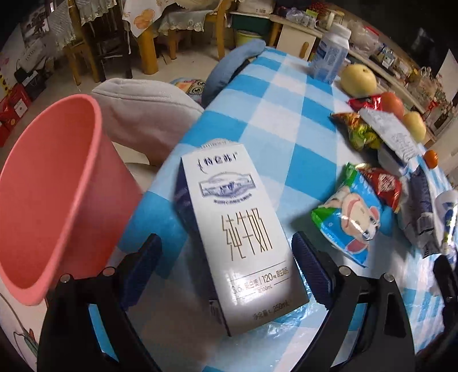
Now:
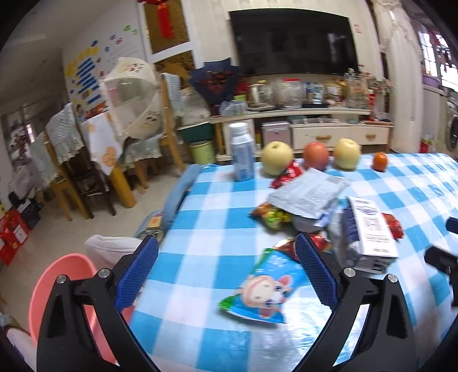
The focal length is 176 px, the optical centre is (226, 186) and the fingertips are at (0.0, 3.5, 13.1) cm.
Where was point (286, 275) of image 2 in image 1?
[374, 207]
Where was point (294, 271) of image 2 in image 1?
[379, 206]
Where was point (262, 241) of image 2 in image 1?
[343, 152]
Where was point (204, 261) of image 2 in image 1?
[275, 143]
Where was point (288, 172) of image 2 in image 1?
[372, 102]
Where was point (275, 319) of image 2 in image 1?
[356, 259]
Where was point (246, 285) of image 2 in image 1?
[344, 199]
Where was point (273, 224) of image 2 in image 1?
[361, 142]
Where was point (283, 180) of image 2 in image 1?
[365, 106]
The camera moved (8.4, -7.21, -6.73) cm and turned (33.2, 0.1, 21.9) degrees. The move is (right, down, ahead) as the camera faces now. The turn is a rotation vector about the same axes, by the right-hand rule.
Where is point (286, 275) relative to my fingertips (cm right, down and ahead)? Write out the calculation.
Same point in image 1: (374, 207)
Lens distortion: too large to triangulate
Depth ≈ 17.6 cm
Right of the camera ≈ 7.0 cm
Down from the camera ≈ 10.3 cm
Offset = (right, down, depth) - fingertips = (7.0, 10.3, 17.6) - (0.0, 3.5, 13.1) = (7.0, 6.8, 4.5) cm
Would closing now pinch that exact spot? no
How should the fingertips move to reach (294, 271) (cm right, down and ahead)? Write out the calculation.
Same point in image 1: (379, 206)
Lens distortion: too large to triangulate
Depth ≈ 18.0 cm
Right of the camera ≈ 8.2 cm
Down from the camera ≈ 10.1 cm
Offset = (right, down, depth) - fingertips = (8.2, 10.1, 18.0) - (0.0, 3.5, 13.1) = (8.2, 6.6, 4.9) cm
Would closing now pinch that exact spot? no
